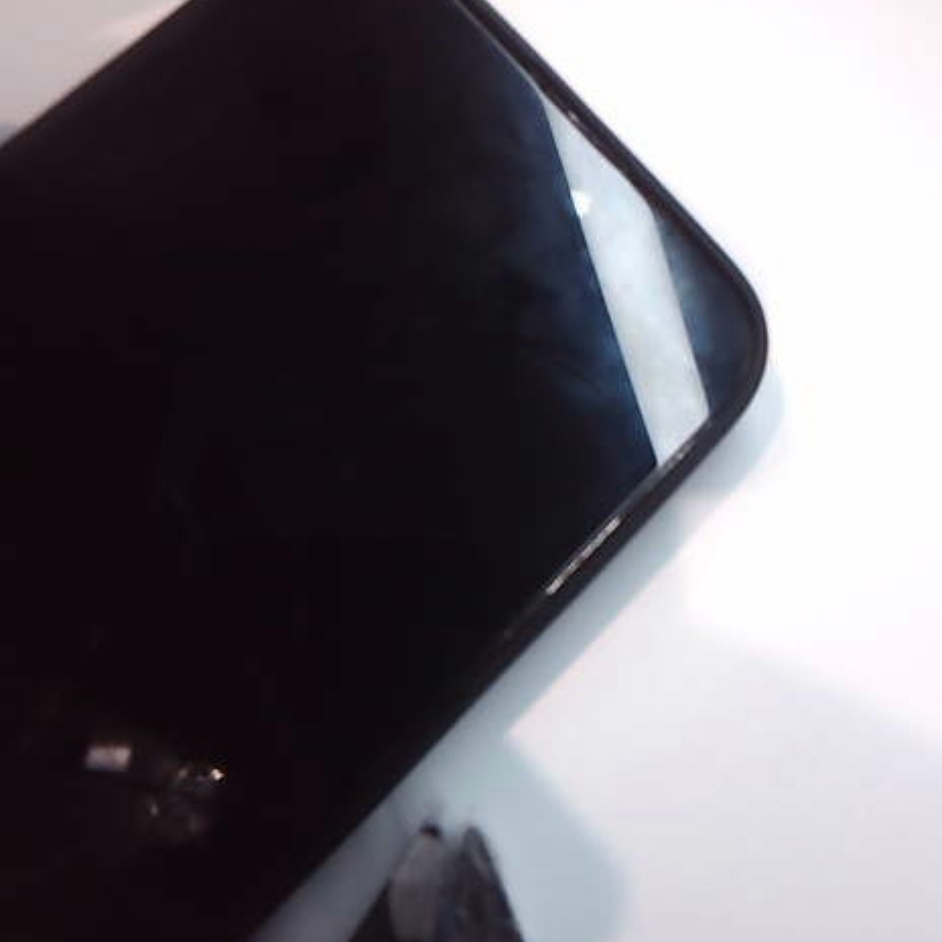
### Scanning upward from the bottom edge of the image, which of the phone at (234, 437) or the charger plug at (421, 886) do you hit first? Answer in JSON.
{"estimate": "the charger plug"}

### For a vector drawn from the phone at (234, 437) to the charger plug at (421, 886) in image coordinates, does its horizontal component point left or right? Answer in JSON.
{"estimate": "right"}

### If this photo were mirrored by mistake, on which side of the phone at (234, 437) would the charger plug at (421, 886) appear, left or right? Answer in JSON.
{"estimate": "left"}

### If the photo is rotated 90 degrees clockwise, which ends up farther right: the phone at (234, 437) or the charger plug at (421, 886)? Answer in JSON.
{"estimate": "the phone"}

